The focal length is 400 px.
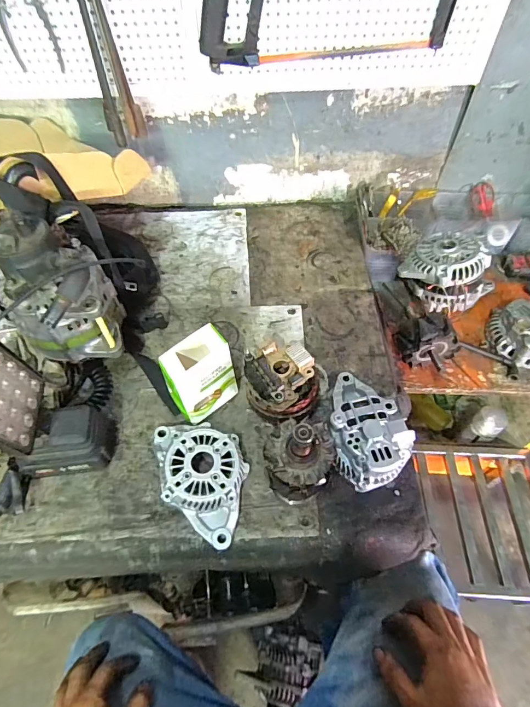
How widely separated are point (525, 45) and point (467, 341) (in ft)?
1.746

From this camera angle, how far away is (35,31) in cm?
62.9

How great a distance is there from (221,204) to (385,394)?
1.968 feet

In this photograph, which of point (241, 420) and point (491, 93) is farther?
point (491, 93)

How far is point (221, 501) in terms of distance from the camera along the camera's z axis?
53.9 cm

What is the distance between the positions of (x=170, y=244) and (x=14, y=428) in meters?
0.513

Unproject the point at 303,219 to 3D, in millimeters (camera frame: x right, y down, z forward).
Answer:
(86, -304, 895)

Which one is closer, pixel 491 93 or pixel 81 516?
pixel 81 516

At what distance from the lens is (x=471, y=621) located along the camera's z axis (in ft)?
3.108

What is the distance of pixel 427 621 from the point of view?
466mm

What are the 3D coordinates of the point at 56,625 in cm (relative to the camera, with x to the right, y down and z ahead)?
(-48.3, 62.6, 94.3)

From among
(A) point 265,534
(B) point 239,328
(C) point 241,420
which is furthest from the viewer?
(B) point 239,328

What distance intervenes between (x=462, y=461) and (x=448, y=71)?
0.811 metres

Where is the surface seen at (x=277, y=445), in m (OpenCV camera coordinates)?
(0.014, 0.110, 0.486)

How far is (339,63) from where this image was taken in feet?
2.270

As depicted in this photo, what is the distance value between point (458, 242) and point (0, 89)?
89.1 cm

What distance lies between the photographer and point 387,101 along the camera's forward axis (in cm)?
78.0

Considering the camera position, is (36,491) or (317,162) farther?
(317,162)

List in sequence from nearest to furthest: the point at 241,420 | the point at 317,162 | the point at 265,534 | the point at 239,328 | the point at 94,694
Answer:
the point at 94,694 → the point at 265,534 → the point at 241,420 → the point at 239,328 → the point at 317,162

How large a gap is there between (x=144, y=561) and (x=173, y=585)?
3.85 inches

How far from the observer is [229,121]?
0.798 meters

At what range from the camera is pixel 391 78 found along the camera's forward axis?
745mm

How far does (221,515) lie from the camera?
0.535 m
